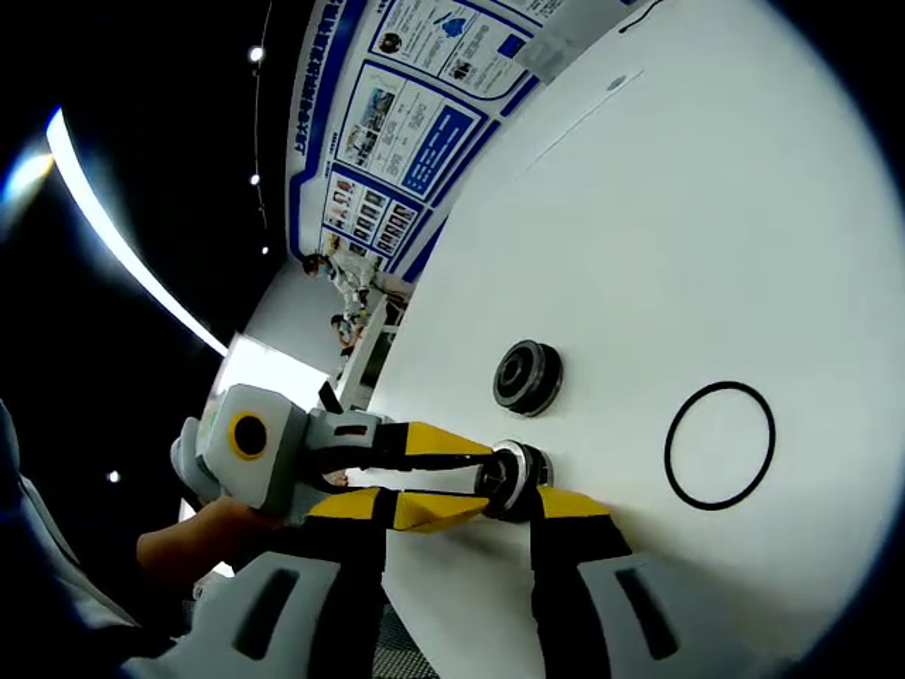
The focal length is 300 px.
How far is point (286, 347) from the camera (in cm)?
374.2
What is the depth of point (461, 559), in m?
0.15
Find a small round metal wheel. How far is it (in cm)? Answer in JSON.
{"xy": [529, 374], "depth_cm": 15.5}
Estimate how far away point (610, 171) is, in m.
0.19
